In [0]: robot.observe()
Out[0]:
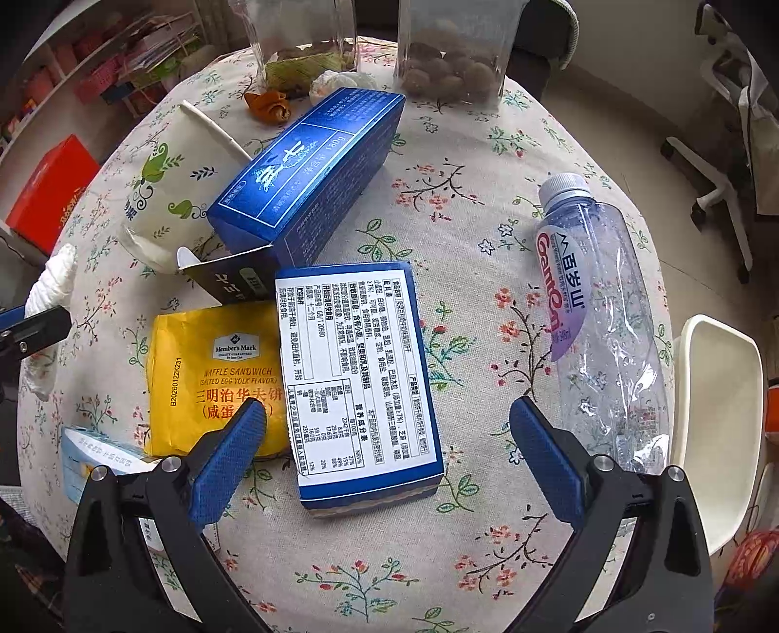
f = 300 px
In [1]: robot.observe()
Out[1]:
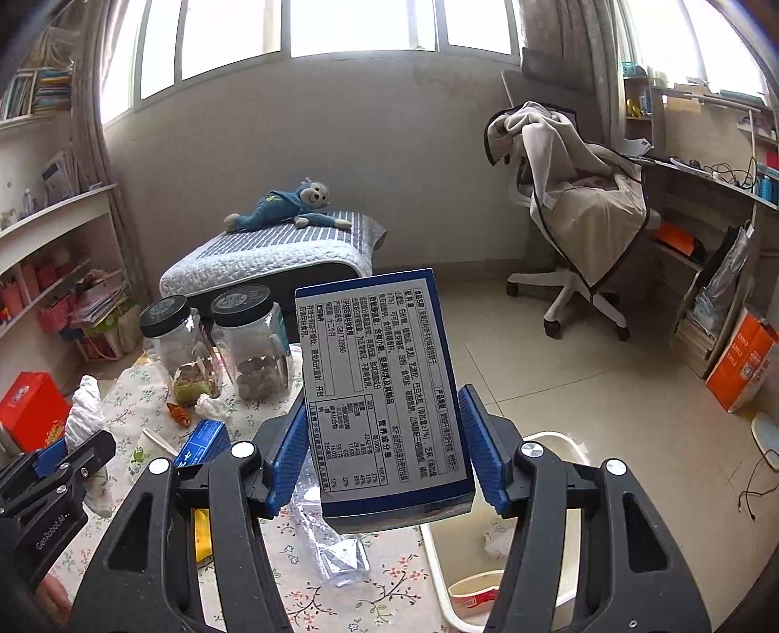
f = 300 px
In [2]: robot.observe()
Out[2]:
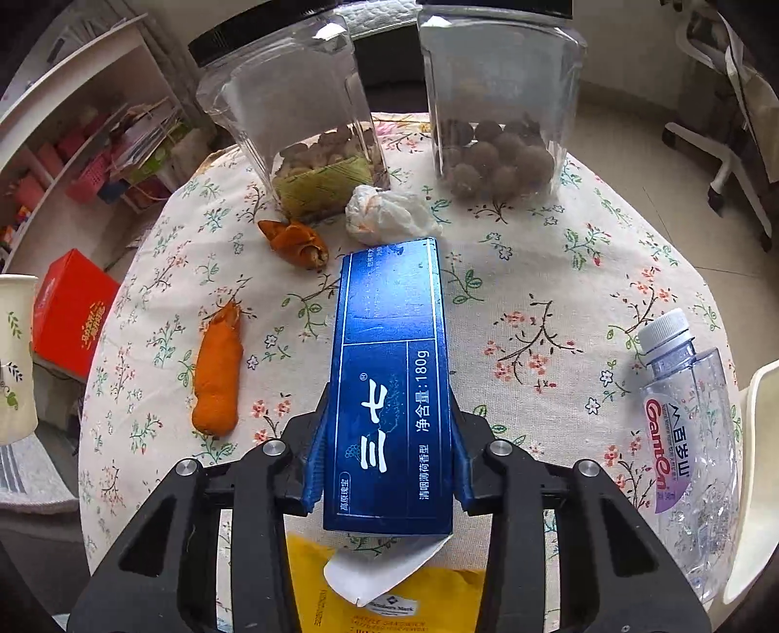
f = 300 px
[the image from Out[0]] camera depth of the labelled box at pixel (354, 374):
0.108m
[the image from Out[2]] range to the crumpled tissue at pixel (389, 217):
0.157m
